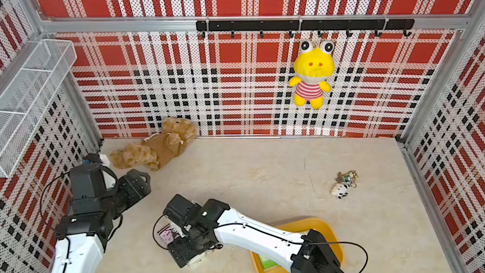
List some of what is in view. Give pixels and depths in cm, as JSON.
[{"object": "fox figure keychain", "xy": [351, 177], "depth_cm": 110.2}, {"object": "brown teddy bear plush", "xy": [154, 151], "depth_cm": 107.4}, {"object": "yellow frog plush striped shirt", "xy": [313, 64], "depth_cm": 92.6}, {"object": "black hook rail", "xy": [231, 25], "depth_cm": 89.6}, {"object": "white black cow plush", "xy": [340, 191], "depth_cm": 106.3}]
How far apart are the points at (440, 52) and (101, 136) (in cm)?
121.1
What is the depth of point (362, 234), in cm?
99.7
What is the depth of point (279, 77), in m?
1.096
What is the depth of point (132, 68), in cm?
104.7
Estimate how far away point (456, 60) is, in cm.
97.9
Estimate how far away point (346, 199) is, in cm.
106.2
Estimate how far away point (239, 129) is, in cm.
128.2
